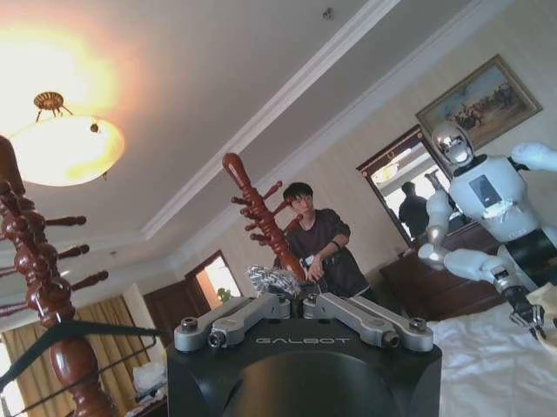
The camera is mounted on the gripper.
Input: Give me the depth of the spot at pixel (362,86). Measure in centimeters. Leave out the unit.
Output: 340.5
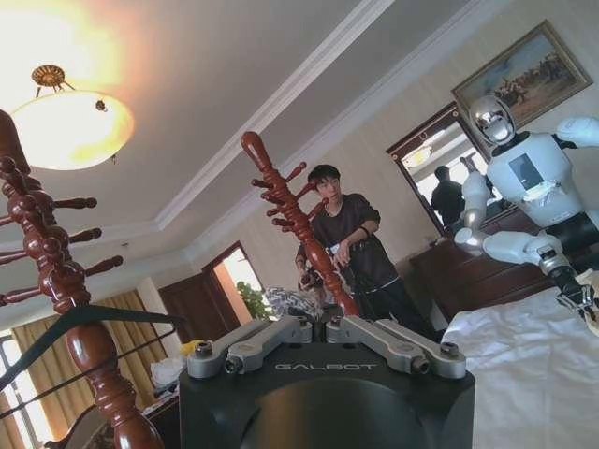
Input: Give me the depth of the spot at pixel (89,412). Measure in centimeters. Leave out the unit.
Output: 384.7
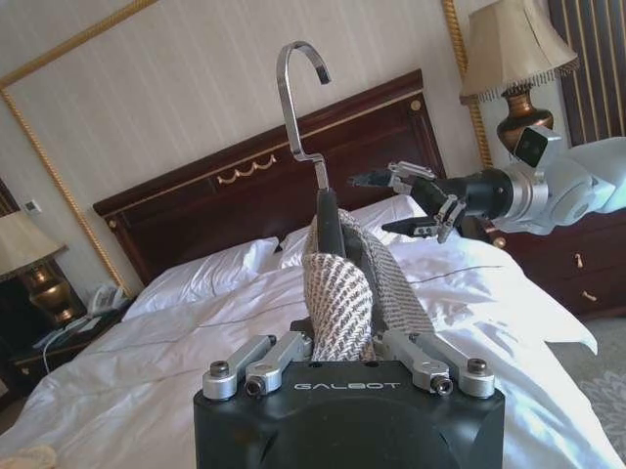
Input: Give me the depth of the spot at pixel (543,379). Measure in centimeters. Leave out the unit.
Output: 75.6
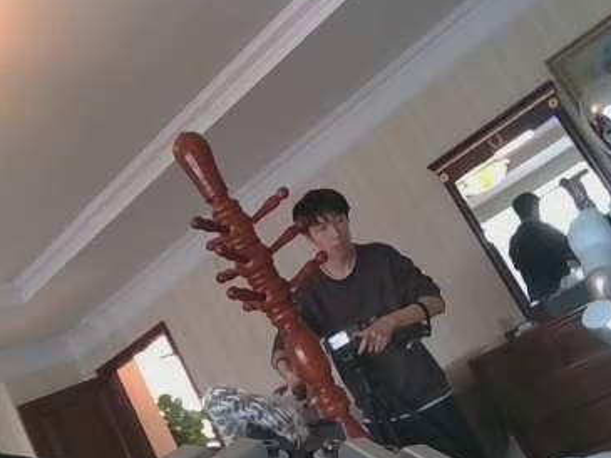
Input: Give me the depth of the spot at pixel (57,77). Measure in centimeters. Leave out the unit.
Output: 257.8
